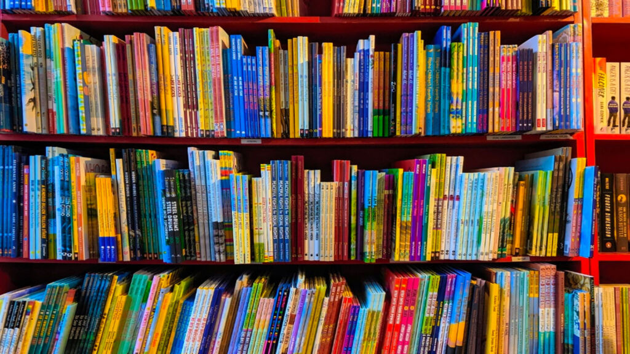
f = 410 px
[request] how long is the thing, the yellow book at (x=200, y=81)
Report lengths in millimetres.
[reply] 238
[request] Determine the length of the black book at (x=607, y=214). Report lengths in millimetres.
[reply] 180
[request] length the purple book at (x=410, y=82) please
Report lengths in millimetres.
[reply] 217
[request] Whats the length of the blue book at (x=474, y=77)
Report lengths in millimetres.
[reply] 239
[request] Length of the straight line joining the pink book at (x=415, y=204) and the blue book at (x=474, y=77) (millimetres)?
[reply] 305
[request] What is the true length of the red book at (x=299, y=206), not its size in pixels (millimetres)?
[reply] 229
